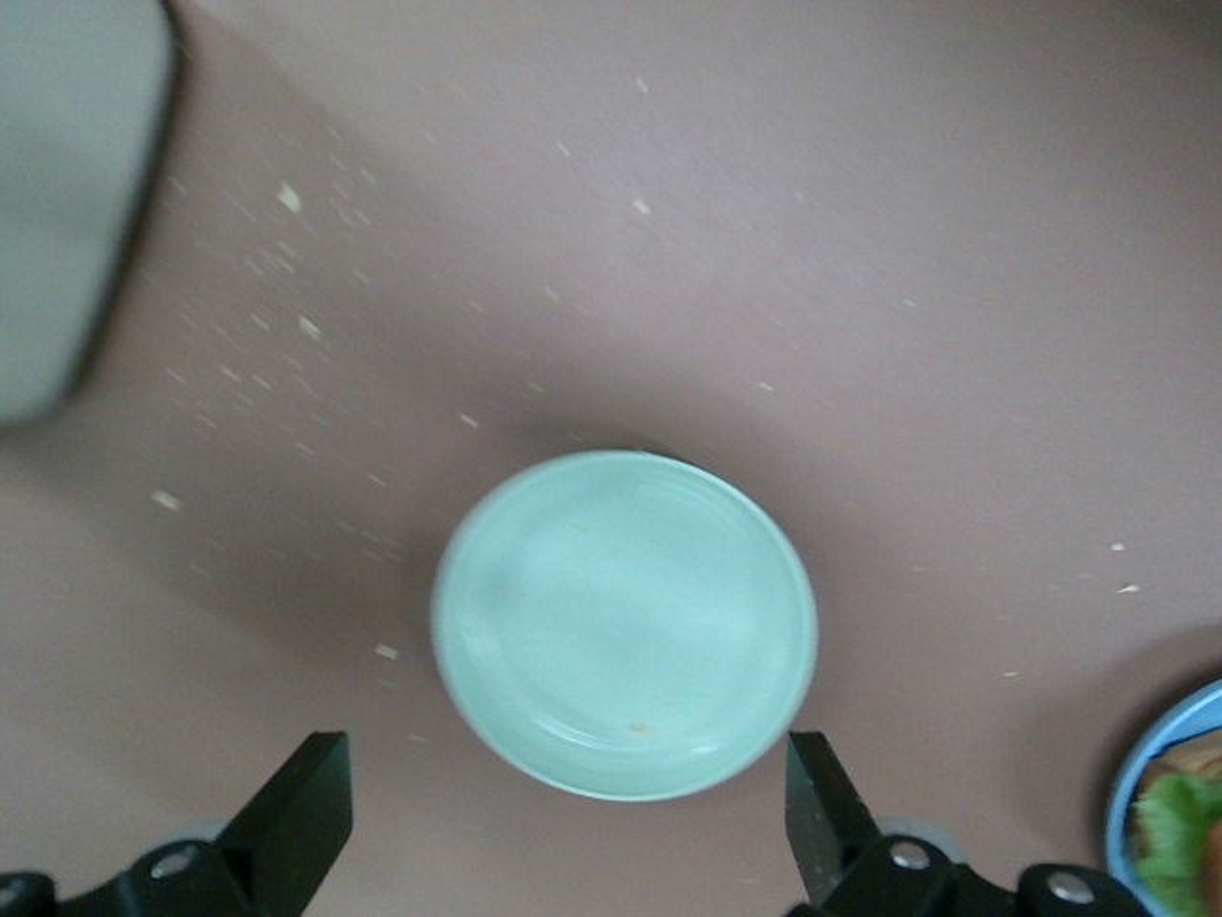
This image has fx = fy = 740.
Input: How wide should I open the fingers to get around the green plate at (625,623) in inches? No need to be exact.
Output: 8 inches
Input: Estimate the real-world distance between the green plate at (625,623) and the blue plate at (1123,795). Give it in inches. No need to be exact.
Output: 11 inches
